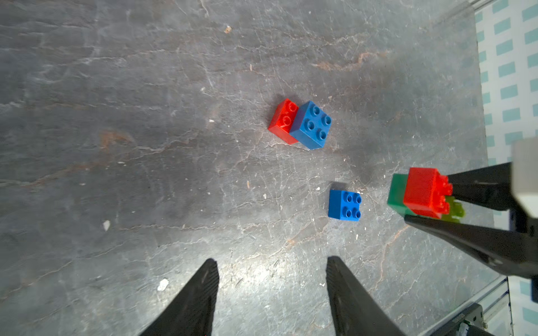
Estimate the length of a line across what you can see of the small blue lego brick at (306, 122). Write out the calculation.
Real size ~ 3.6 cm
Edges: (296, 114), (326, 137)
Size in the image = sqrt((326 - 296)**2 + (137 - 114)**2) = 38 px
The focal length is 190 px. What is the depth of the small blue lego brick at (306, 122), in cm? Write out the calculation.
Distance from the camera = focal length * real size / size in the image = 190 * 3.6 / 38 = 18.0 cm
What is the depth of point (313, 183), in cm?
22.3
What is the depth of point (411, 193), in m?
0.160
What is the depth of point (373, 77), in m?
0.293
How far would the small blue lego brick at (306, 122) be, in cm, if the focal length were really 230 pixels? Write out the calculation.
Distance from the camera = focal length * real size / size in the image = 230 * 3.6 / 38 = 21.8 cm
